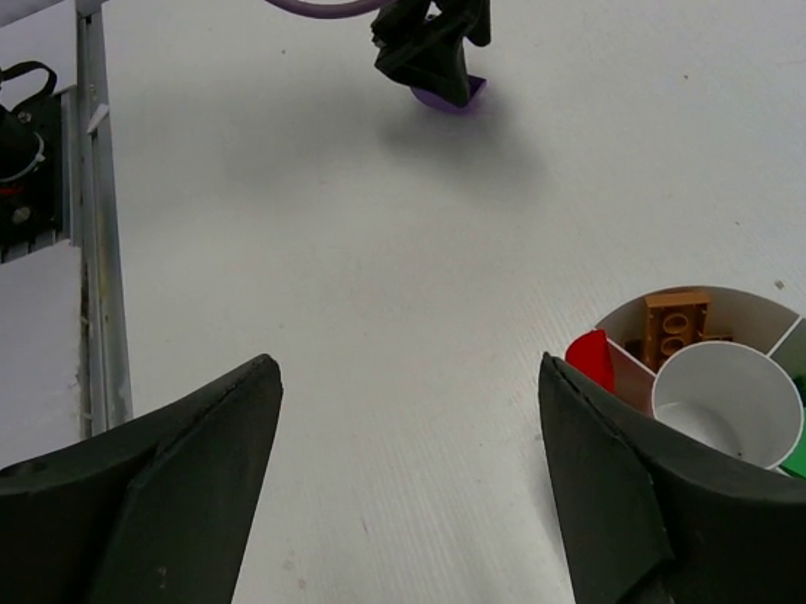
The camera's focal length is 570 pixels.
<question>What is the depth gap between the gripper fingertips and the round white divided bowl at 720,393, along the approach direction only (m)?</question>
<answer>0.069 metres.</answer>
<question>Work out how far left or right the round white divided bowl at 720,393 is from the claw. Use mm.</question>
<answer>Right by 154 millimetres.</answer>
